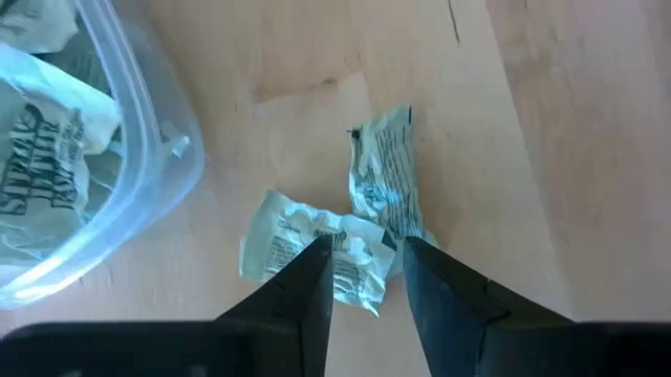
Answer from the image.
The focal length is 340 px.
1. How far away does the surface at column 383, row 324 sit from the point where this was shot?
12 centimetres
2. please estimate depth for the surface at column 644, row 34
11 centimetres
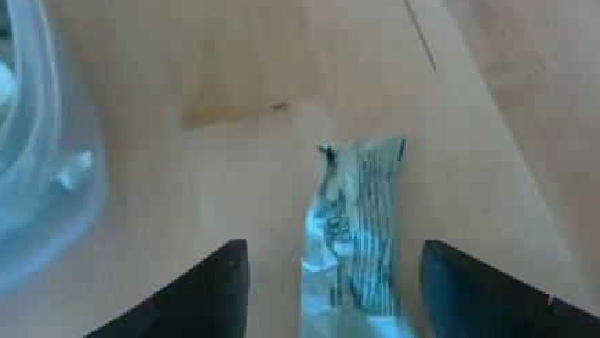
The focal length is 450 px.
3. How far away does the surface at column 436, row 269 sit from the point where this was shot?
10 centimetres
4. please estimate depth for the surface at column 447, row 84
13 centimetres
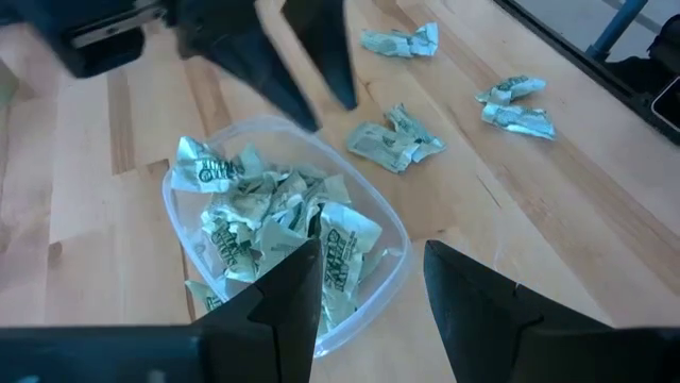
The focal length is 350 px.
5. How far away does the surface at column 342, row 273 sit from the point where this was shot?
17 centimetres
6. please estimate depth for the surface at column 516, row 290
7 centimetres
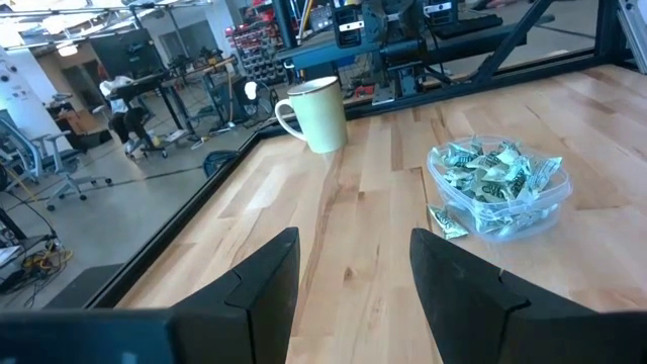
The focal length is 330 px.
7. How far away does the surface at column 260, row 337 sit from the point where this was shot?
6 centimetres
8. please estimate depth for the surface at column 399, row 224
29 centimetres
